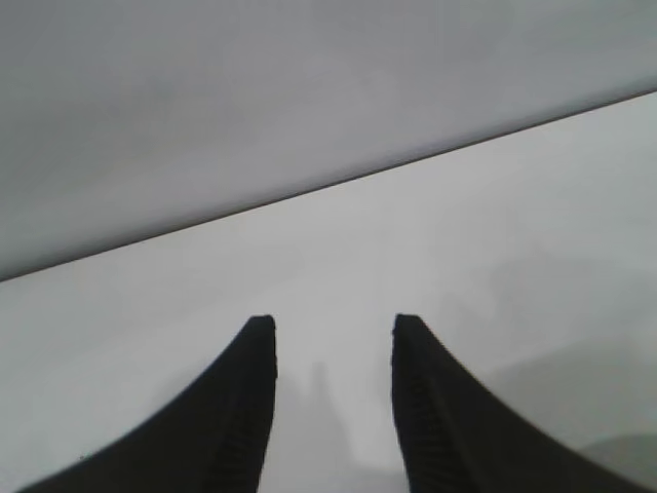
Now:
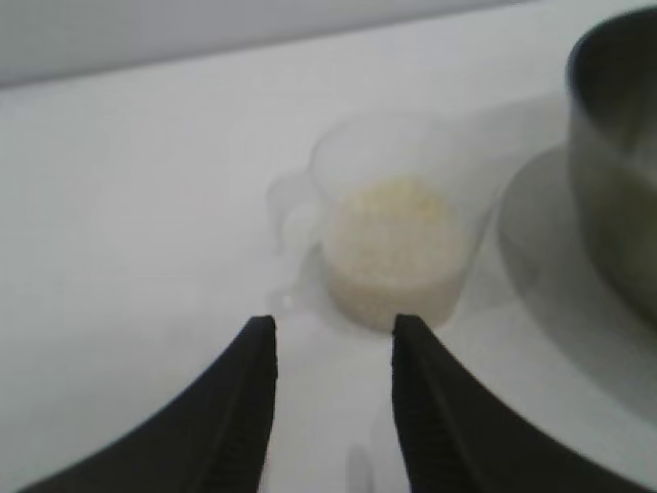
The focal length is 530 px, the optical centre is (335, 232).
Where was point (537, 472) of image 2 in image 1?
on the gripper
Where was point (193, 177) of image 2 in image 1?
out of view
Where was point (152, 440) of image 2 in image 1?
on the gripper
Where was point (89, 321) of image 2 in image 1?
out of view
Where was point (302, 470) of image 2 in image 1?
out of view
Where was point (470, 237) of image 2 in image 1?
out of view
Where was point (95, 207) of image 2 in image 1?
out of view
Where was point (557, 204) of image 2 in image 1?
out of view
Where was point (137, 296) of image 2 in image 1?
out of view
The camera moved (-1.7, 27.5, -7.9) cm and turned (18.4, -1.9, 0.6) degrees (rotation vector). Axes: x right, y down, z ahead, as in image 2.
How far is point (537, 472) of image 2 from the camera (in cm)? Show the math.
Same point in image 1: it moves with the camera, so can't triangulate
Depth by eye: about 6.3 cm
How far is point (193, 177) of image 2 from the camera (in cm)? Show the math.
Same point in image 1: out of view, so can't triangulate
Depth by eye: about 28.4 cm
